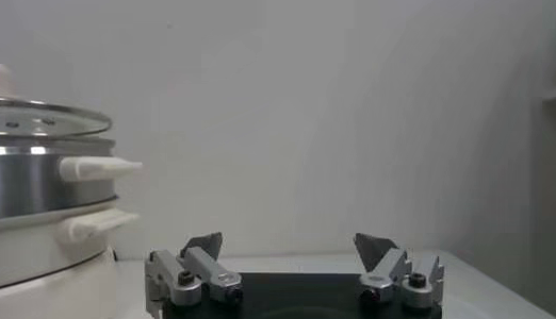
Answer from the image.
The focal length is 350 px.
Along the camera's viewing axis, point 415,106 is 70.0 cm out.
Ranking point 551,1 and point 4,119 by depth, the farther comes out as point 551,1.
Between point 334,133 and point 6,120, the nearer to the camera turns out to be point 6,120.
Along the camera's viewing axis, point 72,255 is 34.3 cm out.
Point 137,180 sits 69.4 cm from the camera.
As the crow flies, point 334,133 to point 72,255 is 49.9 cm.
